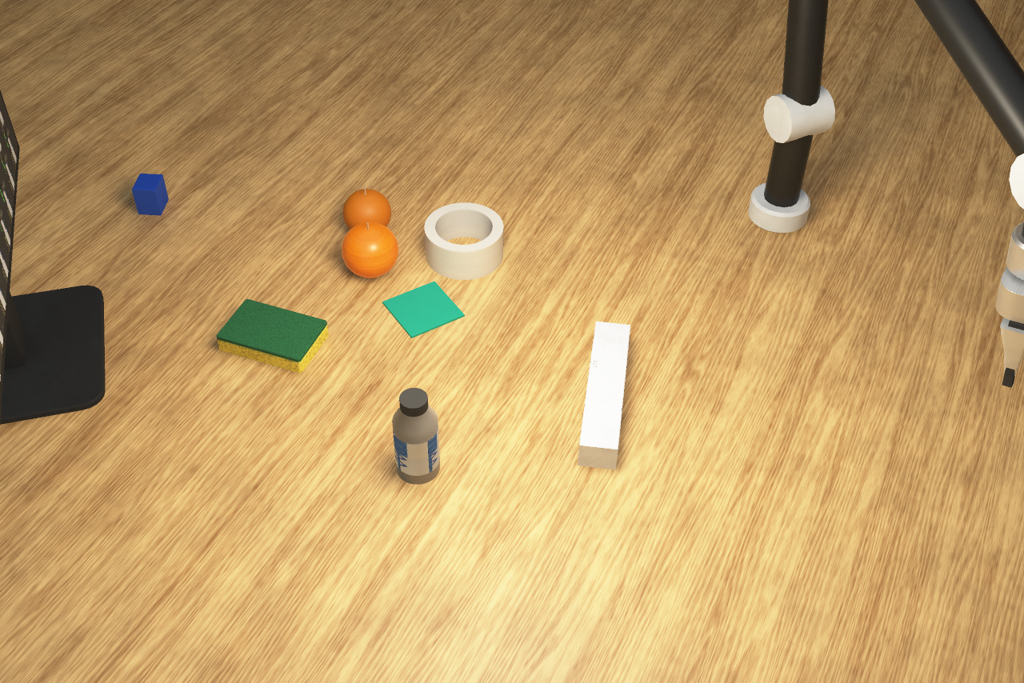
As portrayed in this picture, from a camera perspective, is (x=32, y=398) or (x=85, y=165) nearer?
(x=32, y=398)

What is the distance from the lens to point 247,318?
4.674ft

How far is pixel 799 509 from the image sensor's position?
125.3 centimetres

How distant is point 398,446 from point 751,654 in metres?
0.42

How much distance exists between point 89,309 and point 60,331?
0.05 m

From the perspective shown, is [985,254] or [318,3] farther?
[318,3]

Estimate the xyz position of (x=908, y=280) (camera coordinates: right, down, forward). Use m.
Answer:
(0.526, -0.081, 1.532)

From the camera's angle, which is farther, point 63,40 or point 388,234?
point 63,40

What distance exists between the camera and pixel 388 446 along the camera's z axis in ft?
4.30

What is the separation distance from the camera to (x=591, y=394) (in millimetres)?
1324

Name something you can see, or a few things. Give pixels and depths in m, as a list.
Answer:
- tile (423, 309): 1.475 m

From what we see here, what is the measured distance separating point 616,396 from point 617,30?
91.2cm

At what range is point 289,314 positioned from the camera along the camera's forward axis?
4.694 feet

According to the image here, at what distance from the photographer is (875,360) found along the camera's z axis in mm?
1422

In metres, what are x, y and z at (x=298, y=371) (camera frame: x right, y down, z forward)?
(-0.257, 0.036, 1.389)

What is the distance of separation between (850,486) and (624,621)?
0.32 meters

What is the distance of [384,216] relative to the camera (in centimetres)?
155.5

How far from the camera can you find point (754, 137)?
1.77 metres
